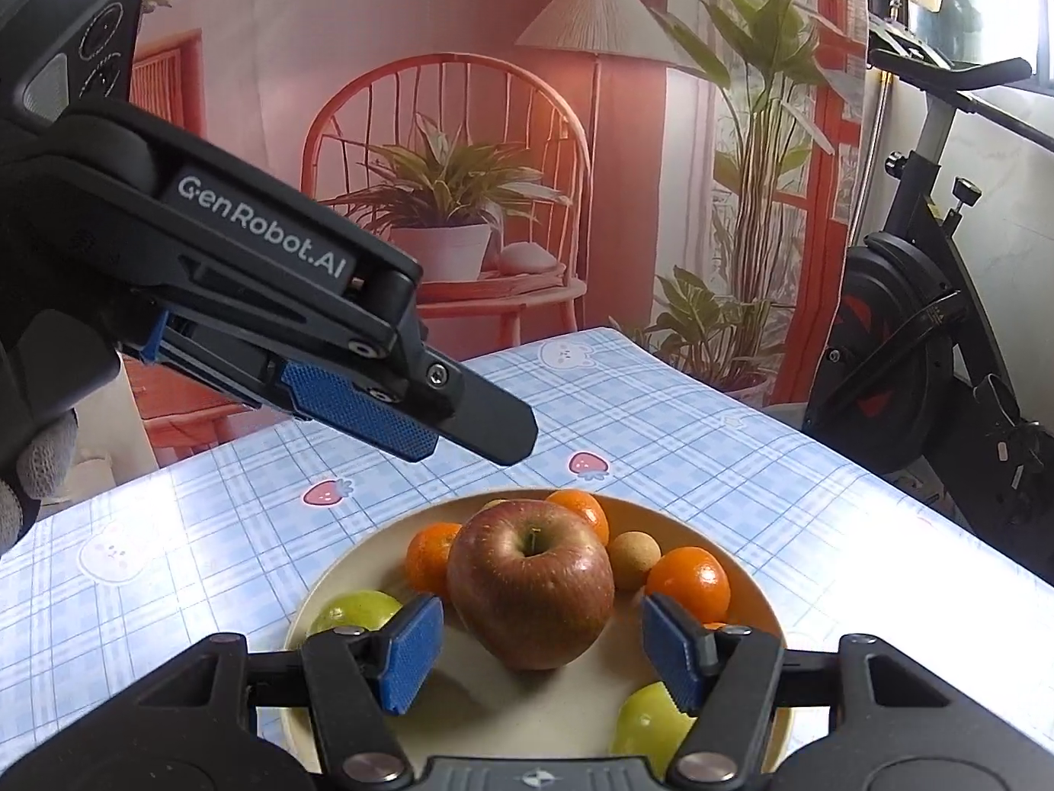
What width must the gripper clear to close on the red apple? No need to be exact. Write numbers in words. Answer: Six centimetres.
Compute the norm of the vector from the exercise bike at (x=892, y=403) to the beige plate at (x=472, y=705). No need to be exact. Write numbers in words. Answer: One hundred four centimetres.
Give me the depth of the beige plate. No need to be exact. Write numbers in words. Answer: Twenty centimetres.
